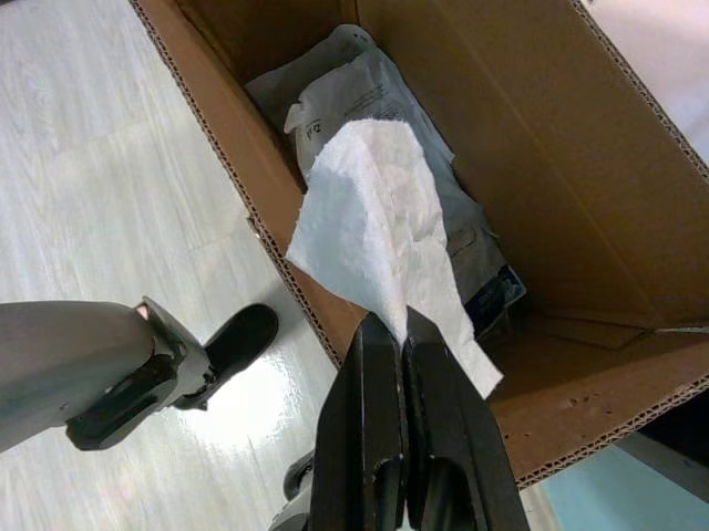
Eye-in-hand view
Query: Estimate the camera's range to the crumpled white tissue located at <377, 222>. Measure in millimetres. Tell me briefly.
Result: About 93 millimeters from the camera.
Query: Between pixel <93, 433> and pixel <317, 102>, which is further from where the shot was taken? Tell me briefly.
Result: That would be pixel <317, 102>.
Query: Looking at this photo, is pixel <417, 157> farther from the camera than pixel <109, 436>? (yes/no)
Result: No
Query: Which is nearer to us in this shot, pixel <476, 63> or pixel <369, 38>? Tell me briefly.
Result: Pixel <476, 63>.
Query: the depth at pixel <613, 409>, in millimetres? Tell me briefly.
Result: That's 214 millimeters.
